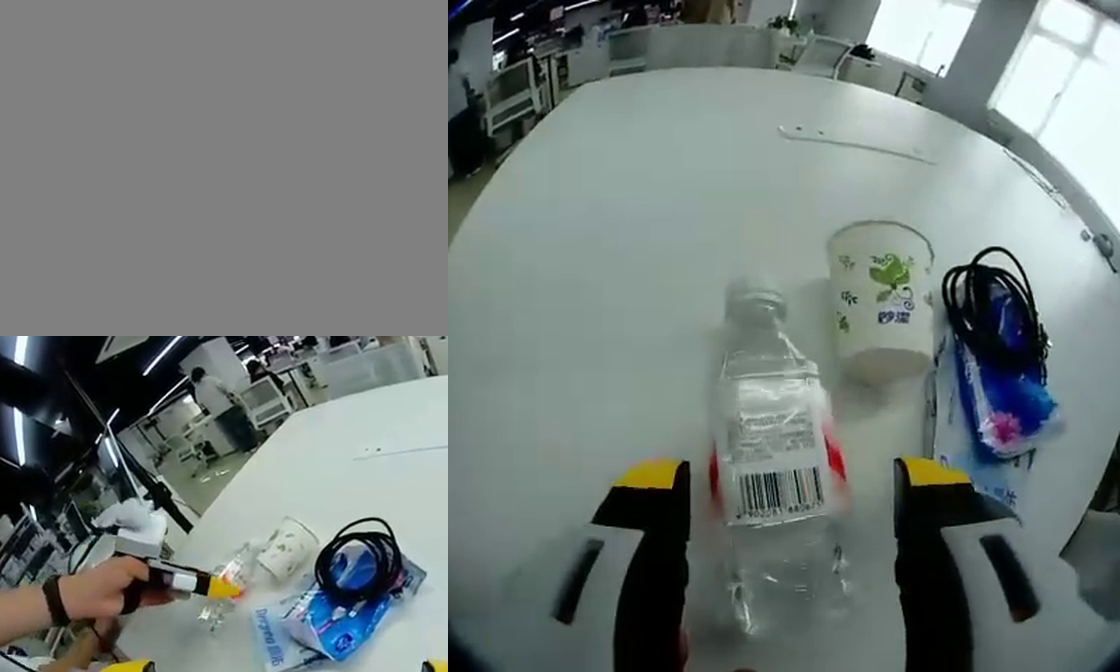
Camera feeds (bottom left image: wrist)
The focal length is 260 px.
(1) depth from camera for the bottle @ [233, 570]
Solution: about 401 mm
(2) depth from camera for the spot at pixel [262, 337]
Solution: about 3238 mm
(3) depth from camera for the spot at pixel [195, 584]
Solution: about 342 mm
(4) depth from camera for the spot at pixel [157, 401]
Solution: about 5114 mm
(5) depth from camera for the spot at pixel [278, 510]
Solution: about 553 mm
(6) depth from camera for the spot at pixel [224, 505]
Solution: about 763 mm
